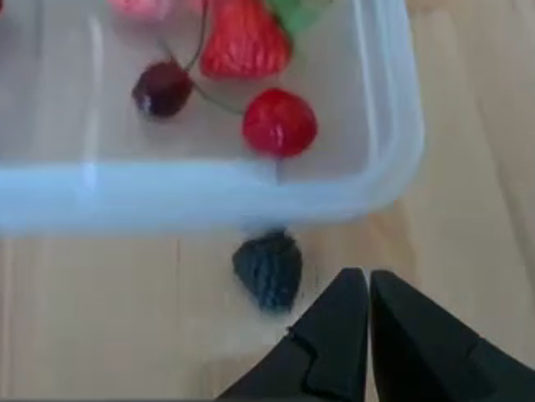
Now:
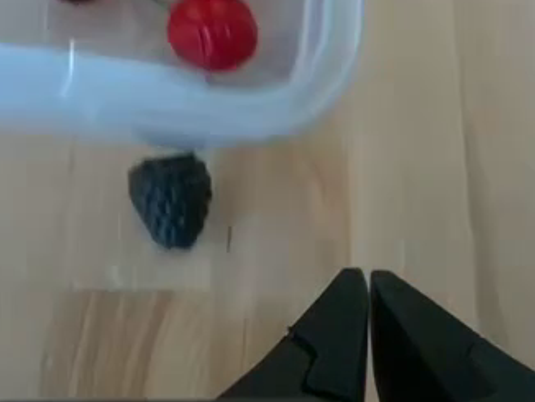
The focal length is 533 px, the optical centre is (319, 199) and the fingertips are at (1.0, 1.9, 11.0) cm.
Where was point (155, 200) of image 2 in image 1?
[261, 274]
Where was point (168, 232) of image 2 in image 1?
[273, 299]
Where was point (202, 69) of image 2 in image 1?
[277, 160]
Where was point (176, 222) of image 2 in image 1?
[279, 290]
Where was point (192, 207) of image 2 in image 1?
[291, 276]
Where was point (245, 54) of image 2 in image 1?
[310, 143]
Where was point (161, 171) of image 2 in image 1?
[262, 249]
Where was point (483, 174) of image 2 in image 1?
[525, 219]
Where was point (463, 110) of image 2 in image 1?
[496, 163]
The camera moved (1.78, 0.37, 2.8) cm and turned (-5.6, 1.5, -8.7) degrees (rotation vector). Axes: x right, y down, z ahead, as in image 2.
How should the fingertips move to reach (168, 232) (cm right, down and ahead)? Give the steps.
Same point in image 1: (273, 299)
Lens distortion: small
Without the rotation = (273, 299) rotated by (5.6, -1.5, 8.7) degrees = (249, 237)
Disparity in x = 249 - 168 = 81 px
Pixels from centre = 249 - 319 = -70 px
Depth = (focal length · move right - pixels from centre · move ahead) / disparity = (533 · 1.78 - (-70) · 2.8) / 81 = (948.74 - (-196)) / 81 = 1144.74 / 81 = 14.1 cm
Right of the camera = (x - centre x) · depth / focal length = (168 - 319) · 14.1 / 533 = -4.0 cm
Down from the camera = (y - centre y) · depth / focal length = (232 - 199) · 14.1 / 533 = 0.9 cm
Offset = (right, down, depth) - fingertips = (-4.0, 0.9, 14.1) - (1.0, 1.9, 11.0) = (-5.0, -1.0, 3.1) cm
Between the fingers? no
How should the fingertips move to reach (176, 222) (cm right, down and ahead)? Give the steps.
Same point in image 1: (279, 290)
Lens distortion: small
Without the rotation = (279, 290) rotated by (5.6, -1.5, 8.7) degrees = (256, 229)
Disparity in x = 256 - 176 = 80 px
Pixels from centre = 256 - 319 = -63 px
Depth = (focal length · move right - pixels from centre · move ahead) / disparity = (533 · 1.78 - (-63) · 2.8) / 80 = (948.74 - (-176.4)) / 80 = 1125.14 / 80 = 14.1 cm
Right of the camera = (x - centre x) · depth / focal length = (176 - 319) · 14.1 / 533 = -3.8 cm
Down from the camera = (y - centre y) · depth / focal length = (222 - 199) · 14.1 / 533 = 0.6 cm
Offset = (right, down, depth) - fingertips = (-3.8, 0.6, 14.1) - (1.0, 1.9, 11.0) = (-4.8, -1.3, 3.1) cm
Between the fingers? no
